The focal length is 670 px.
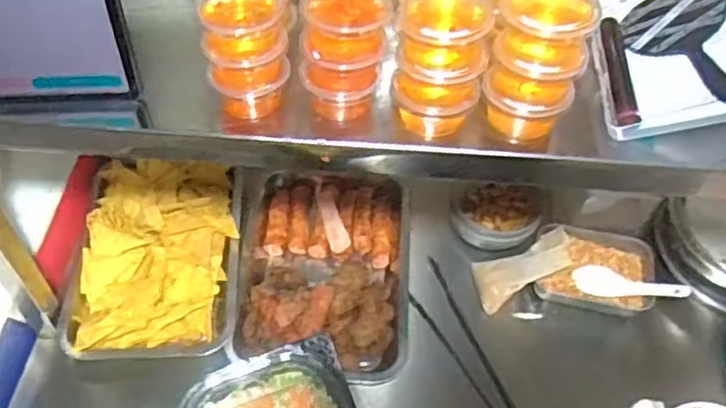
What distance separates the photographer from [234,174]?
0.91 m

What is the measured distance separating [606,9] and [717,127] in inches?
5.40

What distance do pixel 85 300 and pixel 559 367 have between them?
0.60m

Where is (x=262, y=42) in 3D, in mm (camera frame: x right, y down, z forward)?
(-71, -113, 466)

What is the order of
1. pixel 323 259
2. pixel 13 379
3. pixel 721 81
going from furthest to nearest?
pixel 323 259, pixel 13 379, pixel 721 81

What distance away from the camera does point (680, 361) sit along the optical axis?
867mm

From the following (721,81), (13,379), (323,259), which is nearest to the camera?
(721,81)

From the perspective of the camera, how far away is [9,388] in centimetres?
72.6

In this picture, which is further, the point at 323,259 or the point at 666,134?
the point at 323,259

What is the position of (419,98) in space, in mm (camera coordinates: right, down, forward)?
(40, -76, 488)

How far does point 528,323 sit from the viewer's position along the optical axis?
882 mm

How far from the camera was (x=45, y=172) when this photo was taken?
2.846 feet

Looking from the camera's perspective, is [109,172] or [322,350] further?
[109,172]

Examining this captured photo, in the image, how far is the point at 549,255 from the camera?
0.81 meters

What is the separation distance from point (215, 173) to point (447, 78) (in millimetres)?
512

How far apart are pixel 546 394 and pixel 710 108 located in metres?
0.49

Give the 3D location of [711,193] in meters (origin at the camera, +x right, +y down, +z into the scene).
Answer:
(0.435, -0.012, 0.877)

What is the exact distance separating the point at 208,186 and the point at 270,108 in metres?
0.42

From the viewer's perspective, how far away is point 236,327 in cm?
76.3

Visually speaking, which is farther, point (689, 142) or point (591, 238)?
point (591, 238)

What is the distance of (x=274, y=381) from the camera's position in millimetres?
502

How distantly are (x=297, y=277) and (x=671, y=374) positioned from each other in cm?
48.2

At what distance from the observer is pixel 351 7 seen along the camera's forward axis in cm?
45.7
